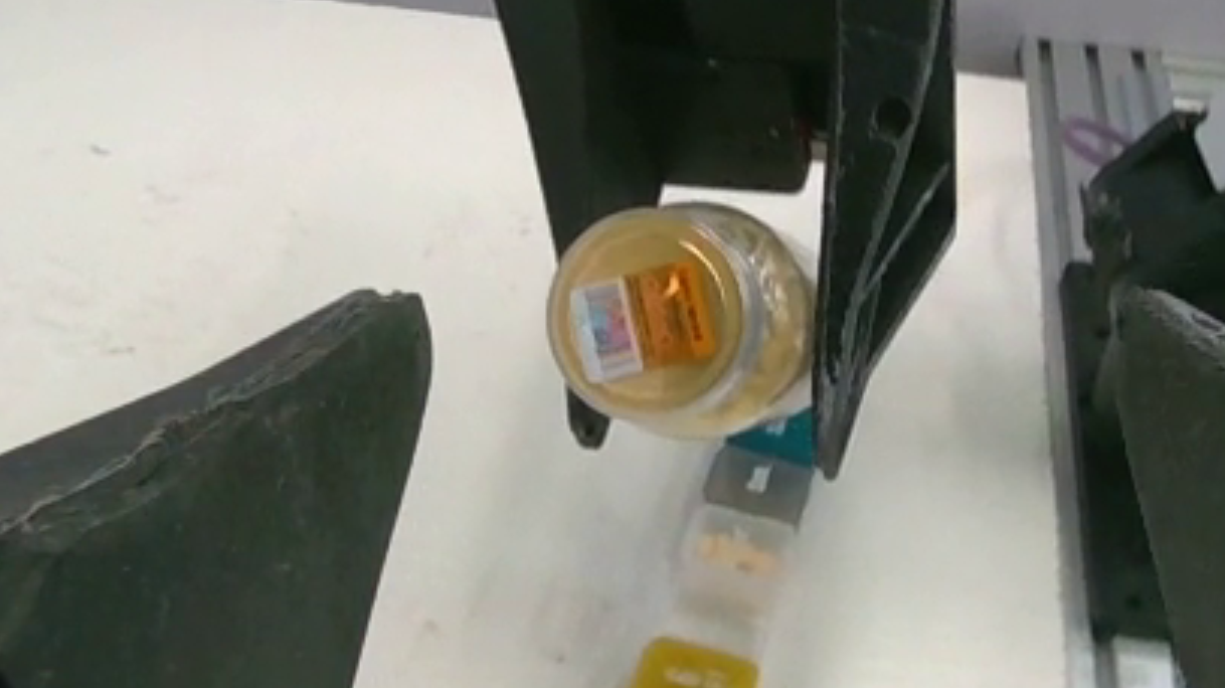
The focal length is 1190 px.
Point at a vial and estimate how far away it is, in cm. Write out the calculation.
Position in the image: (680, 303)
Endpoints: (670, 436), (691, 202)
Apparent size = √((691 - 670)² + (436 - 202)²) = 235 px
True size ≈ 4.4 cm
Distance = focal length · true size / apparent size = 1190 · 4.4 / 235 = 22.3 cm
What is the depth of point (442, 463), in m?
0.488
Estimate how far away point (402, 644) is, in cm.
42.8
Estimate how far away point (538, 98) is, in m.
0.264
